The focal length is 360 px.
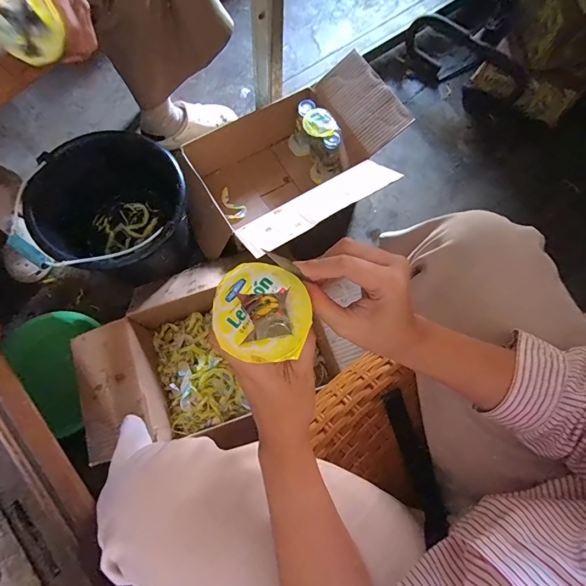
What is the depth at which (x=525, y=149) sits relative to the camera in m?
0.870

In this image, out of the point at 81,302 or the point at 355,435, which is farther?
the point at 81,302

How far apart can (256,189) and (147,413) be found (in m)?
0.557

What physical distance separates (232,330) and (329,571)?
20.1 cm

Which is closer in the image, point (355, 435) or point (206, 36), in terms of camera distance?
point (355, 435)

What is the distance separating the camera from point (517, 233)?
0.367m

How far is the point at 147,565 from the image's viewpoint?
0.968 ft

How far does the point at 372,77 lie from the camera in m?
0.750

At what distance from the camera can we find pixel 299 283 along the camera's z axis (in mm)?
266

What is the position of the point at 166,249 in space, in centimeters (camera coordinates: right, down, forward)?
(-25.9, -8.8, 73.0)

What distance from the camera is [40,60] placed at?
15.41 inches

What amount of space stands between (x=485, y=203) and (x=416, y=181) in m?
0.169

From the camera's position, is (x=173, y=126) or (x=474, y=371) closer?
(x=474, y=371)

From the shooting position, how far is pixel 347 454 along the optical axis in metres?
0.415

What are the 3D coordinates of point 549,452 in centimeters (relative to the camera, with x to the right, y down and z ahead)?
(21.9, 13.6, 30.6)

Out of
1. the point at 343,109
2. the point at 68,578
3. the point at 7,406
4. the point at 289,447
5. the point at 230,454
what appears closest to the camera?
the point at 289,447

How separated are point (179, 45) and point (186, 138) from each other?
0.215 meters

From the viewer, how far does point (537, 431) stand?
303 mm

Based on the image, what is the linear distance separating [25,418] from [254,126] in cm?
74.9

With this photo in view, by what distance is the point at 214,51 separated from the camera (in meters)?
0.702

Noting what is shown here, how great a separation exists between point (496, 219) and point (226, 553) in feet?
1.355

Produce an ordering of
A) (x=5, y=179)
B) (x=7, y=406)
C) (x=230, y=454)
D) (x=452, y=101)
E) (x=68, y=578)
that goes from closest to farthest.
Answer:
(x=230, y=454) < (x=68, y=578) < (x=7, y=406) < (x=5, y=179) < (x=452, y=101)

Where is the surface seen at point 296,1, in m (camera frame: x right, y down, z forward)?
(0.011, -0.871, 1.070)
